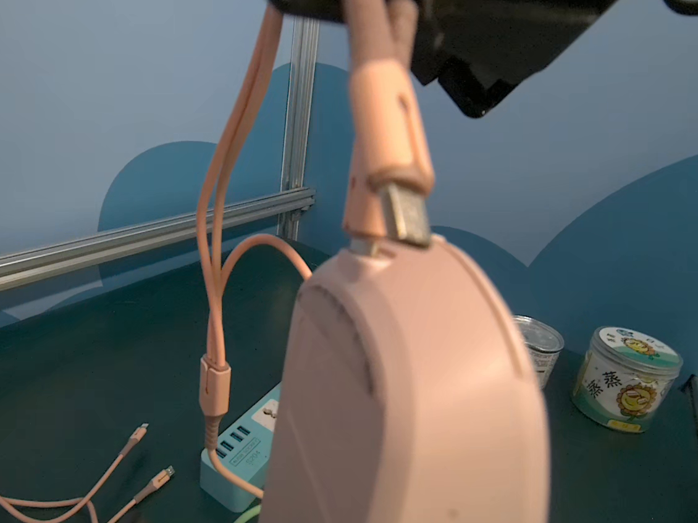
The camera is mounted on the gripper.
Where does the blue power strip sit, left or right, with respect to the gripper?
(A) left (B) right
A
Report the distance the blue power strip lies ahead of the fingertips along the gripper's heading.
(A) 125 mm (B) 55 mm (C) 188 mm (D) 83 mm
C
